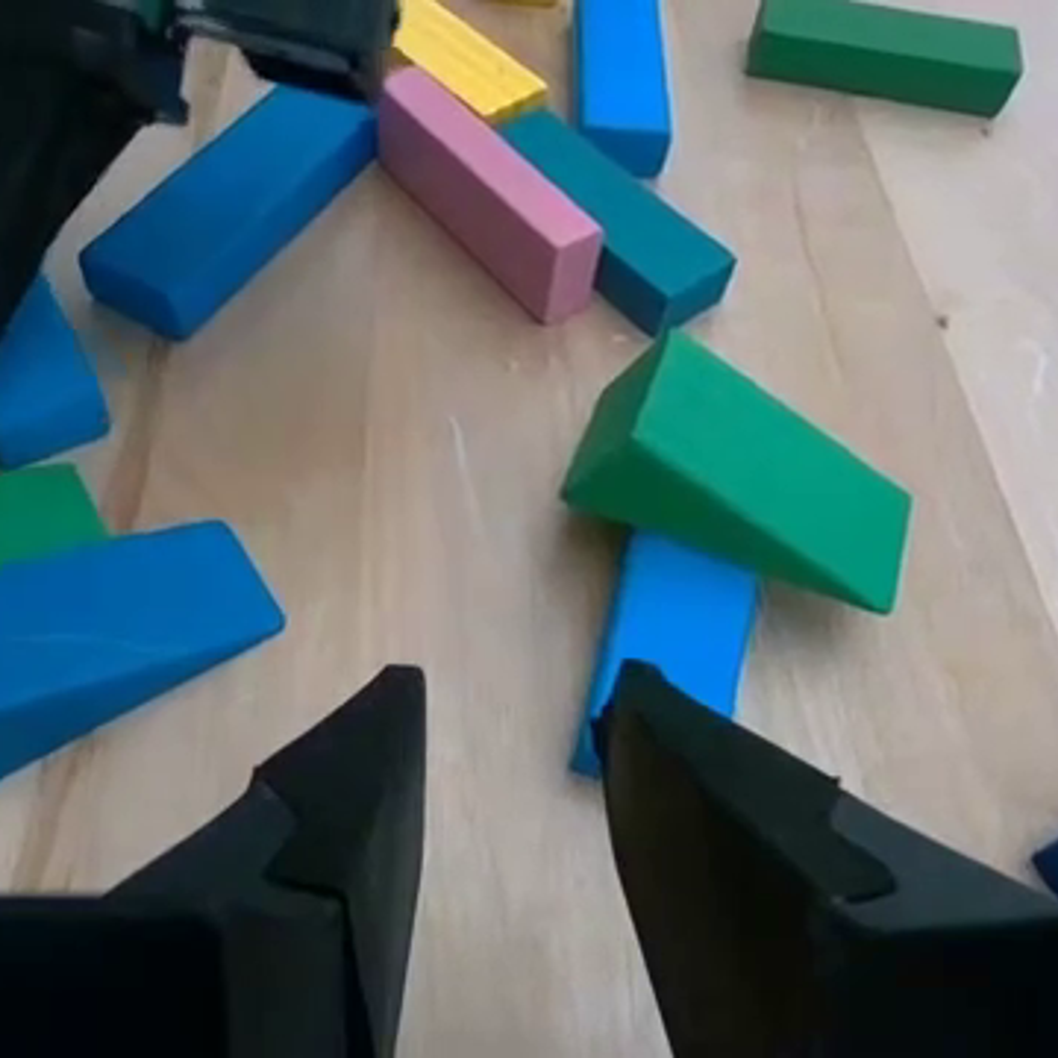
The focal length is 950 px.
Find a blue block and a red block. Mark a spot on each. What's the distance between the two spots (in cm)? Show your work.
Blue block: at (195, 239), depth ≈ 22.2 cm
Red block: at (468, 177), depth ≈ 22.7 cm
Difference in the image plane ≈ 6.6 cm
Depth difference = 22.7 − 22.2 = 0.5 cm
Total distance = √(difference in the image plane² + depth difference²) = √(6.6² + 0.5²) = 6.6 cm
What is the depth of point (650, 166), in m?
0.257
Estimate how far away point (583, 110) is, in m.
0.256
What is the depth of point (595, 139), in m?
0.254
